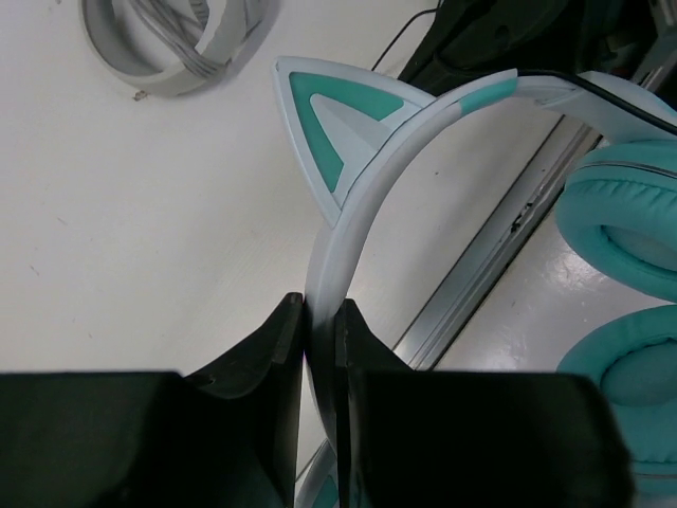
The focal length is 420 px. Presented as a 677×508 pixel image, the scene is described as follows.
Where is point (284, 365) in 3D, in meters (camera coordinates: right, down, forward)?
(-0.011, 0.023, 0.087)

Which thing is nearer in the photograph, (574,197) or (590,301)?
(574,197)

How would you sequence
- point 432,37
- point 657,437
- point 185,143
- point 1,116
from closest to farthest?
point 657,437 < point 432,37 < point 185,143 < point 1,116

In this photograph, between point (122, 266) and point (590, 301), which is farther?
point (122, 266)

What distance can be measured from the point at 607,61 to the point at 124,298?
46.3cm

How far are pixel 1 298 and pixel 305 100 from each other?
527 millimetres

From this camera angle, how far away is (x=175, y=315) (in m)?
0.442

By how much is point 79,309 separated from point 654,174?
1.686 ft

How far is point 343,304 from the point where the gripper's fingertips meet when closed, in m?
0.021

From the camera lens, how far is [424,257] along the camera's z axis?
41.1 cm

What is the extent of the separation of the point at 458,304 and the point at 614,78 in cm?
28.3

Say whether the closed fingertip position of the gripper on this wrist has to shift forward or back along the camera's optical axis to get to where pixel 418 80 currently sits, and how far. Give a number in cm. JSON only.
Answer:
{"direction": "forward", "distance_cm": 4.1}

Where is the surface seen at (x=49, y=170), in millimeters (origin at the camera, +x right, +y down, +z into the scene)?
(-333, -100, 473)

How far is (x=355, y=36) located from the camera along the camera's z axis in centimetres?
43.4

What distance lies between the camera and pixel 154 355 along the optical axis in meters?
0.442

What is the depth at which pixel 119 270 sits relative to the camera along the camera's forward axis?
0.454 m

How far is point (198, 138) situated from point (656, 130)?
16.30 inches

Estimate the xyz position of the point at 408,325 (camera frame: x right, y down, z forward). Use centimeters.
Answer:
(6.9, 6.6, 40.9)

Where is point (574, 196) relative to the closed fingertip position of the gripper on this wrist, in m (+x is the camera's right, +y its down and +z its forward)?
(0.107, -0.043, 0.027)

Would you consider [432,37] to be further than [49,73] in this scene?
No

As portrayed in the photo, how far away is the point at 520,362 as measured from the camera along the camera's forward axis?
390 millimetres

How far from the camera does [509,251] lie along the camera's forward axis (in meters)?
0.400

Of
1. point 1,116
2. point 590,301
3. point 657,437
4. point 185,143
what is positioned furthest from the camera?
point 1,116

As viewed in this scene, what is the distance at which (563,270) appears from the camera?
389 millimetres

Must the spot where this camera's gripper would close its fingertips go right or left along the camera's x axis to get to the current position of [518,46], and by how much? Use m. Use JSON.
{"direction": "right", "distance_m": 0.067}

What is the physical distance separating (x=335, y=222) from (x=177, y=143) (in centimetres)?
39.6

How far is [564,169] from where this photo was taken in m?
0.399
